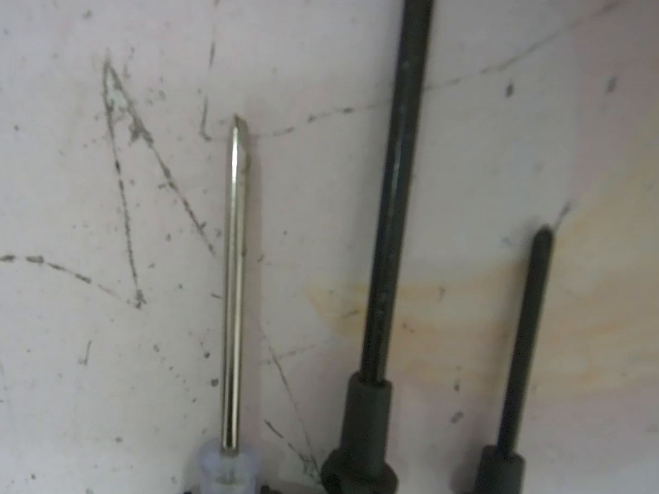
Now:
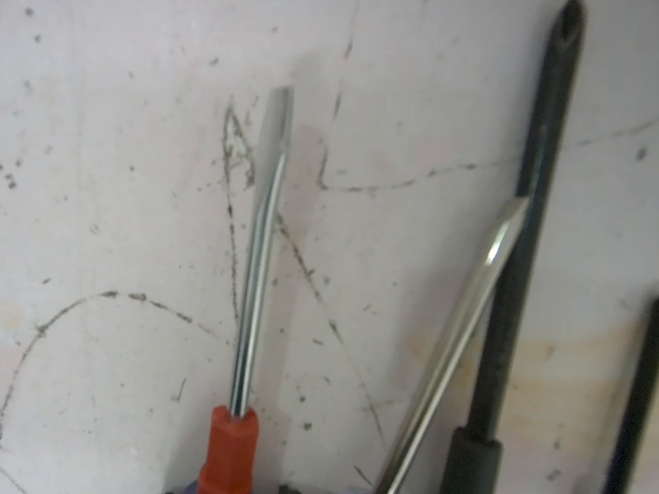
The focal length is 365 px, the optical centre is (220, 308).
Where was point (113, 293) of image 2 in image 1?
[10, 257]
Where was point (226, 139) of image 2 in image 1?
[107, 93]
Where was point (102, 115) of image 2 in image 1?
out of view
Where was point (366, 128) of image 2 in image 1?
[243, 75]
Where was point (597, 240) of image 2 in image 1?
[476, 178]
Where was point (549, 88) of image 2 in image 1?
[408, 24]
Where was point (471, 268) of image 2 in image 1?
[359, 212]
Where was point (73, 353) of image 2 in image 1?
out of view
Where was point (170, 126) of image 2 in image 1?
[50, 83]
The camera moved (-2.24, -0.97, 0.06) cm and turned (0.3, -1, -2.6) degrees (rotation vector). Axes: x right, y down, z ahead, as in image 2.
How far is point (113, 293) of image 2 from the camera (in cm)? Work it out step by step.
Match in image 1: (10, 257)
Lens distortion: small
Without the rotation = (10, 257) rotated by (-0.3, 1, 2.6) degrees = (21, 250)
Shift in x = 21 - 113 = -92 px
Pixels from centre = 21 - 220 = -199 px
Depth = (focal length * move right - pixels from centre * move ahead) / shift = (365 * (-2.24) - (-199) * 0.06) / (-92) = (-817.6 - (-11.94)) / (-92) = -805.66 / (-92) = 8.8 cm
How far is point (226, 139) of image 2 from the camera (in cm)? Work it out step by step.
Match in image 1: (107, 93)
Lens distortion: small, but non-square pixels can throw off triangulation
Depth by eye: about 7.9 cm
